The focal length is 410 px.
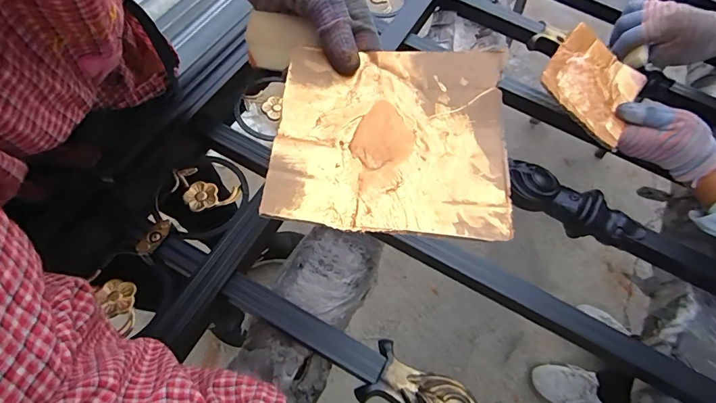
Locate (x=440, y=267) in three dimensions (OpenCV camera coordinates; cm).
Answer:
(8.7, 7.0, 43.5)

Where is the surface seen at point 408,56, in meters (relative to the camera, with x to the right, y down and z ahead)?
(0.037, -0.106, 0.302)

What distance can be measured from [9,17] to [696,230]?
0.641 metres

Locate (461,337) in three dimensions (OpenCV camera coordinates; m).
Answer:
(0.282, 0.370, 1.118)

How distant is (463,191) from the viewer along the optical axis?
0.265 metres

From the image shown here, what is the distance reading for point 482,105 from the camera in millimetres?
288

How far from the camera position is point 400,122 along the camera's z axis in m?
0.288

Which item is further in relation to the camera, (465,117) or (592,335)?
(592,335)

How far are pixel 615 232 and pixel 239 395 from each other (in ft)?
1.350

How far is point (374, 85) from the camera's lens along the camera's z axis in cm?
30.0

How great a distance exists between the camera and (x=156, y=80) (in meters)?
0.400

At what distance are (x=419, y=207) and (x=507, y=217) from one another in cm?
5.4

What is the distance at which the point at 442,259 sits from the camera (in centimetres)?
42.9

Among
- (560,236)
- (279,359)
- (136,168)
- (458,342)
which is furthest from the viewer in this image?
(560,236)

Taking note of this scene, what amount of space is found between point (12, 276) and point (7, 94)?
3.30 inches

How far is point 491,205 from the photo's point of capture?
258mm

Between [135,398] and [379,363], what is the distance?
19.5cm

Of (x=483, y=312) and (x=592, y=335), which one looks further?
(x=483, y=312)

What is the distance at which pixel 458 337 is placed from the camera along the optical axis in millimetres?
1118

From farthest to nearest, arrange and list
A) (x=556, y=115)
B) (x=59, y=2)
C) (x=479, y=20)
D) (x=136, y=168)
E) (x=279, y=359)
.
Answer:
(x=479, y=20) > (x=556, y=115) > (x=136, y=168) > (x=279, y=359) > (x=59, y=2)

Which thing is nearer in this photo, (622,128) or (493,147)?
(493,147)

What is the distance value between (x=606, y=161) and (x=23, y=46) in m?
1.516

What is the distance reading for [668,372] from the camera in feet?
1.274
